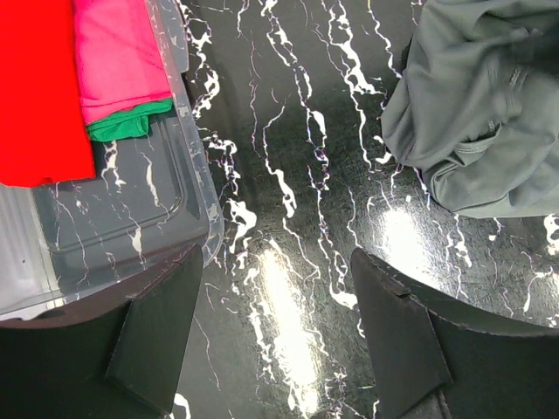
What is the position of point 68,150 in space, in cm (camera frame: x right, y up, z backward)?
(-22.8, 6.7, -36.2)

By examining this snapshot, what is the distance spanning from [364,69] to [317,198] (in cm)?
14.4

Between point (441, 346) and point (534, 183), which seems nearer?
point (441, 346)

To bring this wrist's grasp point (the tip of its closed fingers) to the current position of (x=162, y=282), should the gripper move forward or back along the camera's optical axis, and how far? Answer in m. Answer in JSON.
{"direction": "back", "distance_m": 0.048}

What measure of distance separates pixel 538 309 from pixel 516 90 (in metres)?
0.212

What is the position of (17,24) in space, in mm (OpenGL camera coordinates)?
(-256, 183, -328)

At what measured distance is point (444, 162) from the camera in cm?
32.9

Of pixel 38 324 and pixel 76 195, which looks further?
pixel 76 195

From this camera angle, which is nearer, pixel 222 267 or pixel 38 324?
pixel 38 324

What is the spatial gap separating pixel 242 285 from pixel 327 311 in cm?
9.5

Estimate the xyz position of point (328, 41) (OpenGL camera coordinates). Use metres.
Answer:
(0.051, 0.181, -0.358)

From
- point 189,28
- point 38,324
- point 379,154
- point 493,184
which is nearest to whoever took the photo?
point 38,324

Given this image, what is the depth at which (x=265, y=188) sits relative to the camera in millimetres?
367

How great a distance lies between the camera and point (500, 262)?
33.8 cm

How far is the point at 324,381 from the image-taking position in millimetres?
360

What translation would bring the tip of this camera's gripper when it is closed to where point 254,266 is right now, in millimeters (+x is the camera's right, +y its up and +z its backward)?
(-26, -39, -219)

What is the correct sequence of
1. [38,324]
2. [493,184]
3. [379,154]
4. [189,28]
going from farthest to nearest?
[189,28] → [379,154] → [493,184] → [38,324]

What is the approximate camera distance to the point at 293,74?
36.3cm

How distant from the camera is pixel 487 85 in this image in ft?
0.954

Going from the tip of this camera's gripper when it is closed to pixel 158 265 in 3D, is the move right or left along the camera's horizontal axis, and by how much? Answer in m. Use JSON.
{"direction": "left", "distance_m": 0.040}

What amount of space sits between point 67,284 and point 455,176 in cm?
44.0

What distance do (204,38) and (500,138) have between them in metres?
0.318

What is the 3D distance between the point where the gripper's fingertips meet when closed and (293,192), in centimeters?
21.8

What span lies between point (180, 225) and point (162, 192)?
42 mm

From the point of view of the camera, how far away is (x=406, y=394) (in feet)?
0.276

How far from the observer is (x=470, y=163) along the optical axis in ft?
1.057

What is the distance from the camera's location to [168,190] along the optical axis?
0.380 m
